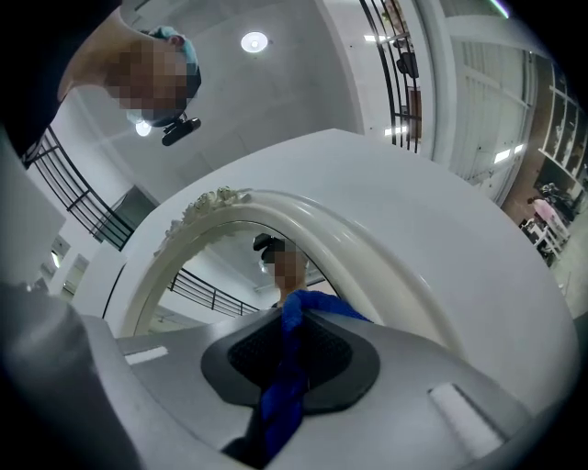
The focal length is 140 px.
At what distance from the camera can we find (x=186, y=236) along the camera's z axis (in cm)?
26.7

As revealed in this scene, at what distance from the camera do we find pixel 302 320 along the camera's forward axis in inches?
3.64

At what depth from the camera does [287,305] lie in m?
0.10

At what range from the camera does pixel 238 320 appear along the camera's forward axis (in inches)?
3.06

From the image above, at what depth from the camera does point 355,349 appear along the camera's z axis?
0.05 metres

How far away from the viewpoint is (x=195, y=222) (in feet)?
0.86

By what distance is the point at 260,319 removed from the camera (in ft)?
0.27

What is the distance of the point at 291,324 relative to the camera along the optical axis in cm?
8.8

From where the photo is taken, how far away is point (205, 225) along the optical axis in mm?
267
